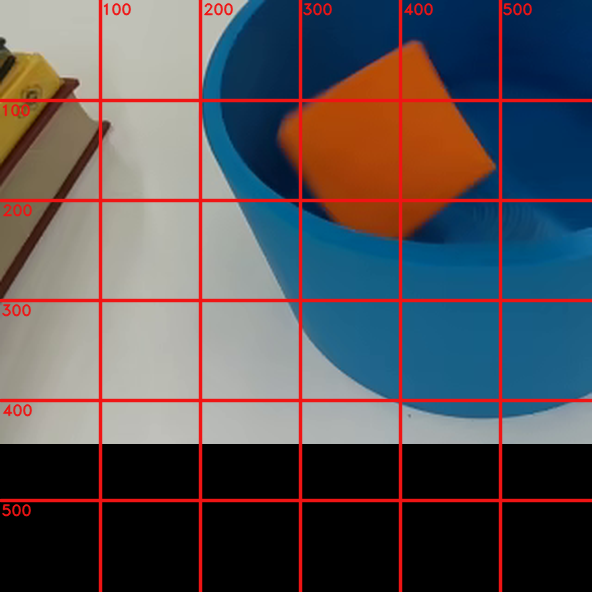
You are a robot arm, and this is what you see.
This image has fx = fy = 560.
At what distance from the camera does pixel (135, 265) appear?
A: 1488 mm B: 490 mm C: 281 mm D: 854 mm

C

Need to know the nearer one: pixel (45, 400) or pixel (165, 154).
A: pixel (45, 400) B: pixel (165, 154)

A

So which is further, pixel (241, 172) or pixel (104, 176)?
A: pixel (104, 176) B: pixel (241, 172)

A

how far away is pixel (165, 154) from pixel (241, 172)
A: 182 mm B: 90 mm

A

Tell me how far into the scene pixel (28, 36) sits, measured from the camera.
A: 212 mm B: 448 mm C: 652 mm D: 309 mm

B

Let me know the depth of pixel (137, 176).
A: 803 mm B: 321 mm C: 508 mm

B

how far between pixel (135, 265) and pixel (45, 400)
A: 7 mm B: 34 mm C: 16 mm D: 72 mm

D

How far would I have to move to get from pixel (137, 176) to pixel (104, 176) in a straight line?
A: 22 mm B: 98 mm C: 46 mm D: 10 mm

A

